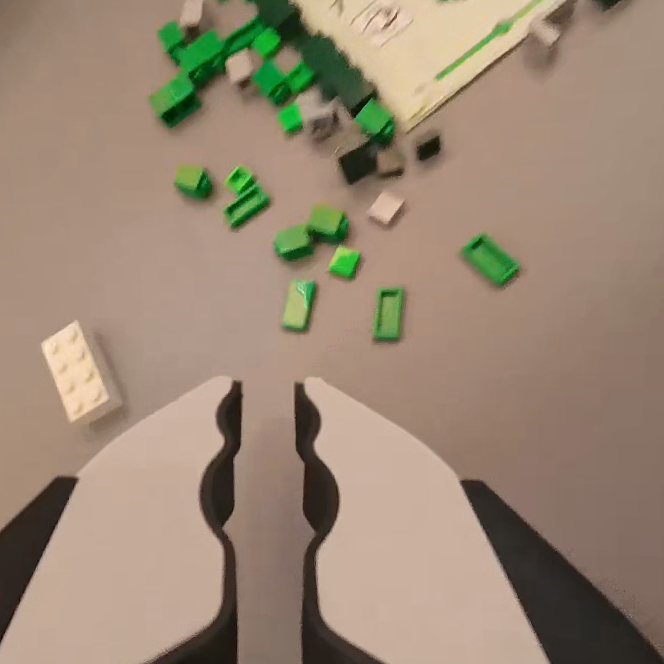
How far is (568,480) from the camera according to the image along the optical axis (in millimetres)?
157

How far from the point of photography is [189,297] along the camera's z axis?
0.198m

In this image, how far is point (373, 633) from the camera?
0.216 feet

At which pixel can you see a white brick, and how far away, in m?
[82,383], 0.184 m

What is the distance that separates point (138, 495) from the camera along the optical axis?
0.085 metres

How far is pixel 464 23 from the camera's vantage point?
0.676 ft

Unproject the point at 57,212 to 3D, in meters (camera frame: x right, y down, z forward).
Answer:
(-0.108, -0.043, 0.221)

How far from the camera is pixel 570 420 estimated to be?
0.532 feet

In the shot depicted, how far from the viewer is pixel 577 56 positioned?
0.642 ft

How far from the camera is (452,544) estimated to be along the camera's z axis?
0.081 metres

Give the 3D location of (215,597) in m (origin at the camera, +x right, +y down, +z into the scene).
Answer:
(-0.015, 0.035, 0.068)
